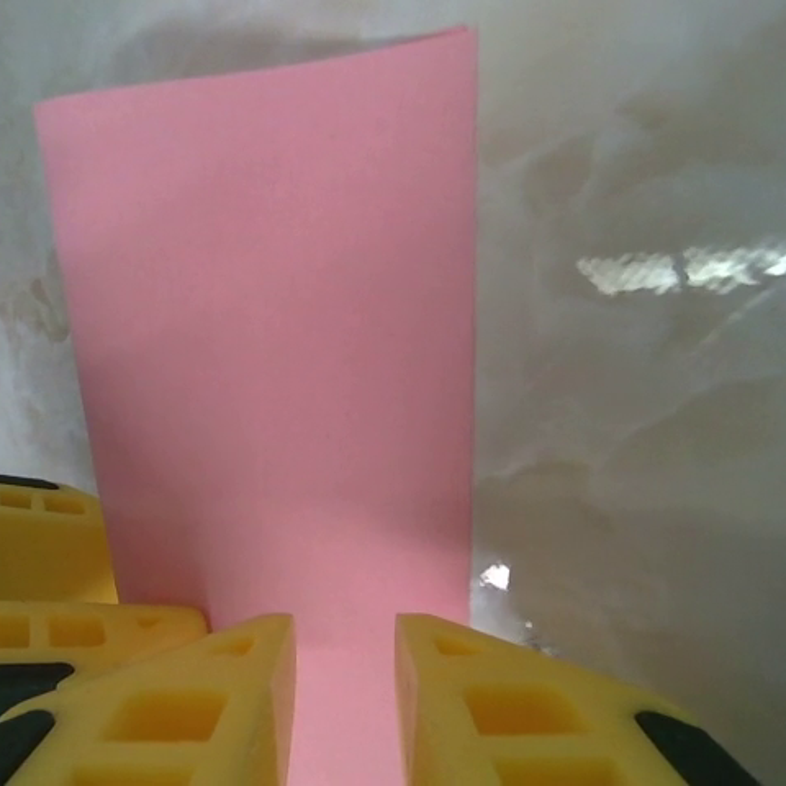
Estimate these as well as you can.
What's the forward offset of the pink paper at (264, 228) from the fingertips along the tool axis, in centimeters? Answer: approx. 4.0 centimeters
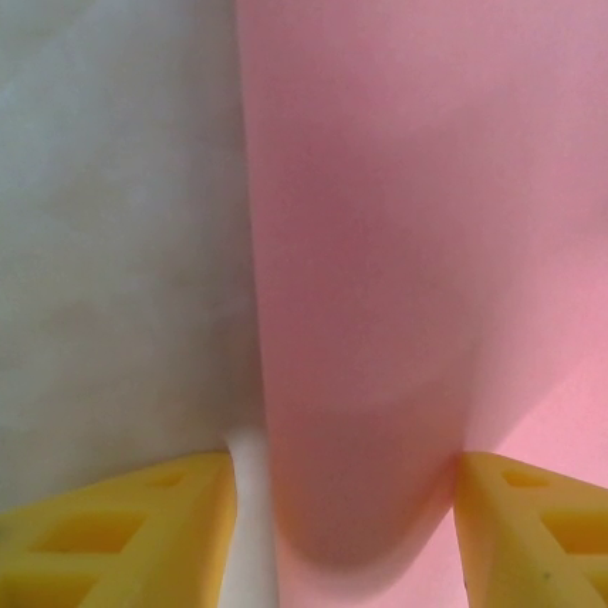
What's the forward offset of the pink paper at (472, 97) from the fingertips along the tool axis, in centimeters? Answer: approx. 1.4 centimeters
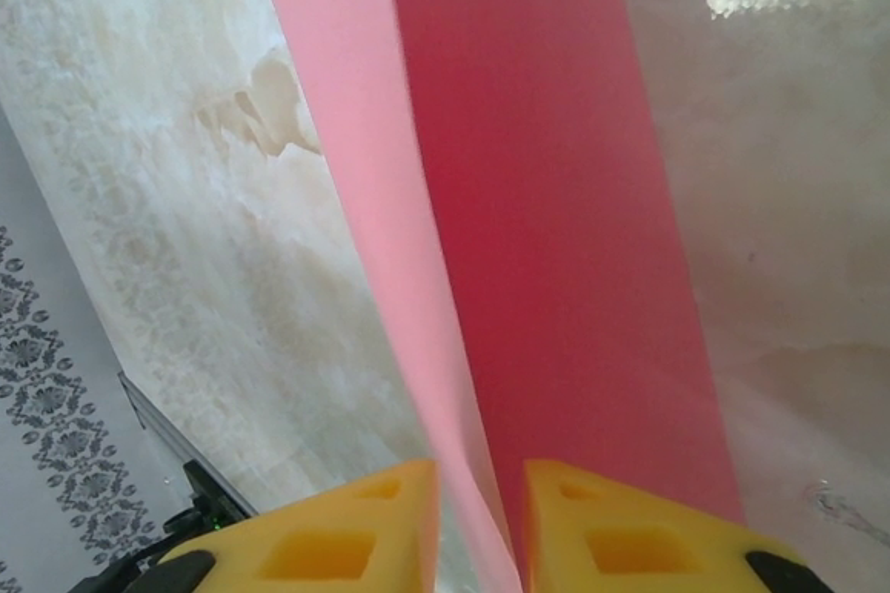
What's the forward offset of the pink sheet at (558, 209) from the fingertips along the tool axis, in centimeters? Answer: approx. 3.1 centimeters
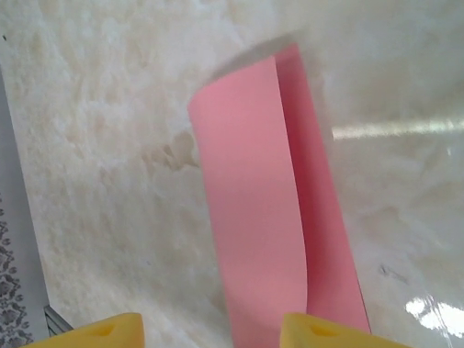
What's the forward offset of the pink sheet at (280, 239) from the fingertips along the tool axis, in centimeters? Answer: approx. 10.4 centimeters
